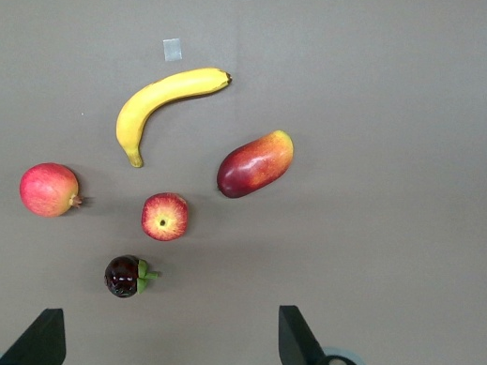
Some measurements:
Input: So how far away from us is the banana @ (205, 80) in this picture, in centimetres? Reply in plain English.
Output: The estimated depth of the banana @ (205, 80) from the camera is 50.1 centimetres.
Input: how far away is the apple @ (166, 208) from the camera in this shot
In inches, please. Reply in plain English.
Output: In this image, the depth of the apple @ (166, 208) is roughly 19.7 inches.
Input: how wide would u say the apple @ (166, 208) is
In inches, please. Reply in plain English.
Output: In reality, the apple @ (166, 208) is 2.5 inches wide.
